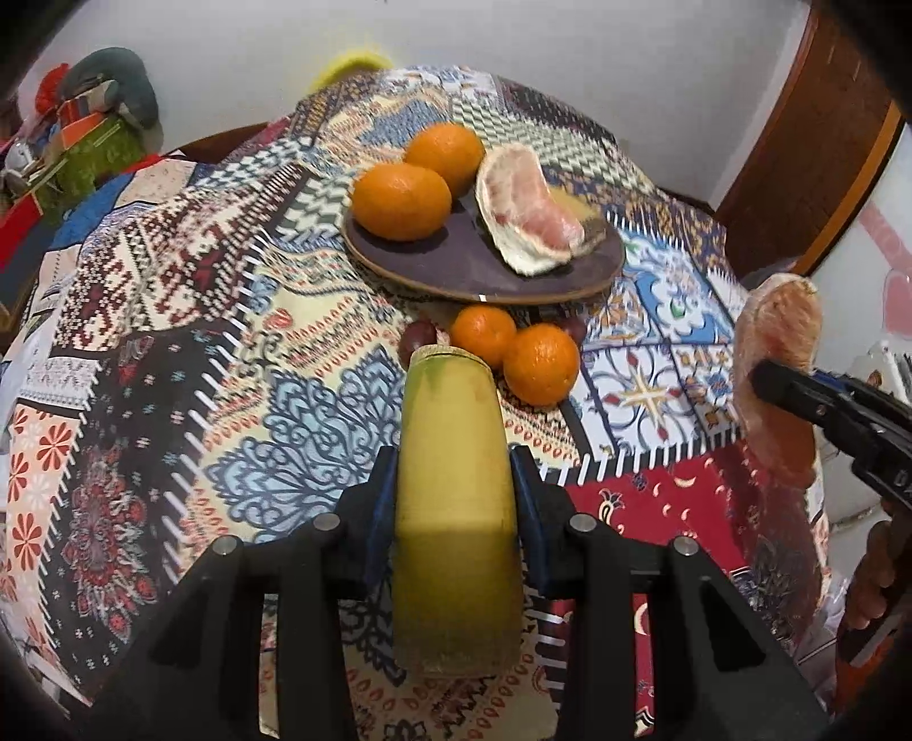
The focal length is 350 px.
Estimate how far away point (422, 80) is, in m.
0.400
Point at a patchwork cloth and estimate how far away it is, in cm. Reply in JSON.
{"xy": [220, 379], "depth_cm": 13.7}
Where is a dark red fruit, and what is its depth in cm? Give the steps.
Pixel: (419, 333)
Edges: (398, 355), (432, 324)
Span in the image = sqrt((432 - 398)**2 + (355 - 324)**2) = 46 px
True span ~ 2.3 cm
Distance = focal length * true span / span in the image = 350 * 2.3 / 46 = 17.5 cm
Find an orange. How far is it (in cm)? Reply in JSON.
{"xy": [400, 202], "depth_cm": 18.5}
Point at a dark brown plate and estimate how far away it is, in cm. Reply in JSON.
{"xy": [457, 263], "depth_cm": 20.8}
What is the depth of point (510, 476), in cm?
10.4
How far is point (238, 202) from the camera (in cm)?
20.2
